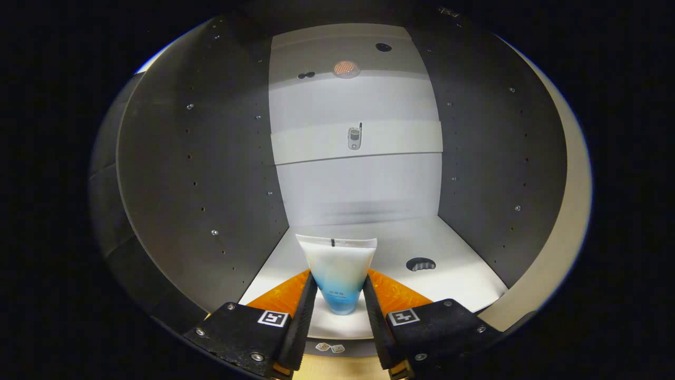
Which is farther from the spot the photo was taken from, point (364, 307) or the grey flip phone at (355, 138)?
the grey flip phone at (355, 138)
What's the z-distance of the open dark grey cabinet at (201, 174) from the camera in mm? No need to be exact.
approximately 140 millimeters
Which is the far one, point (285, 190) or point (256, 108)?
point (285, 190)
What distance separates point (395, 301) from the grey flip phone at (355, 138) in mm? No need to be exact.
approximately 298 millimeters
Depth to point (437, 152), please. I need it in mm. No need to be exact.
approximately 304 millimeters
